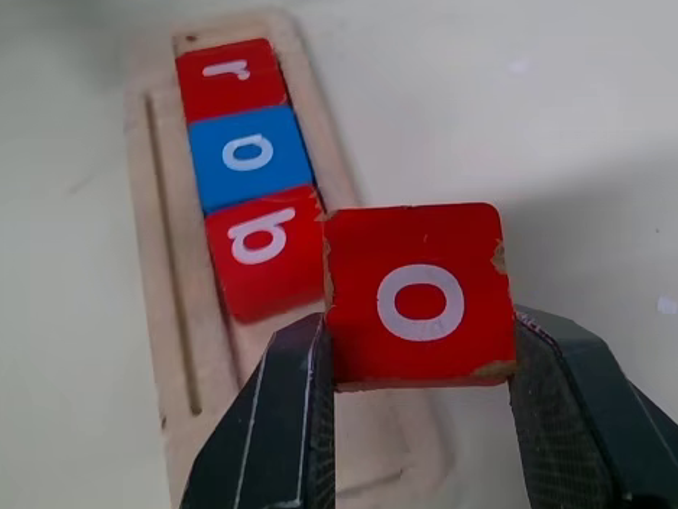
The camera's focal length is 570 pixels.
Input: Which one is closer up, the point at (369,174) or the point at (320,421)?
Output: The point at (320,421).
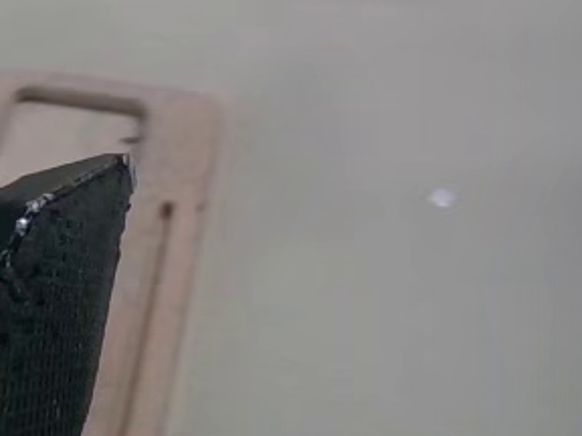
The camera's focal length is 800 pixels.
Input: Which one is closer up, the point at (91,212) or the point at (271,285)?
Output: The point at (91,212).
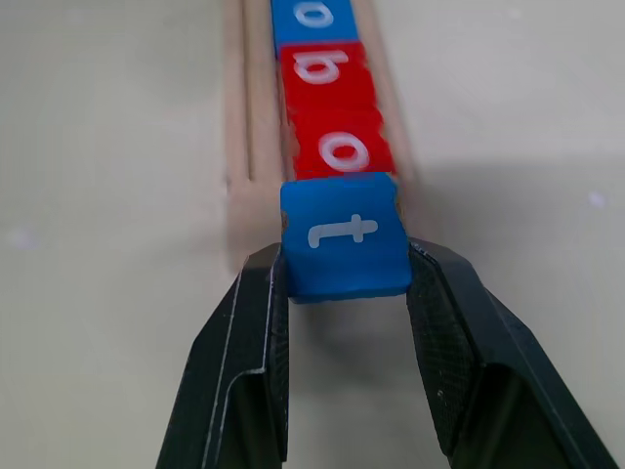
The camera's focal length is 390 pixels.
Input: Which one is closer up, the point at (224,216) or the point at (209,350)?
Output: The point at (209,350).
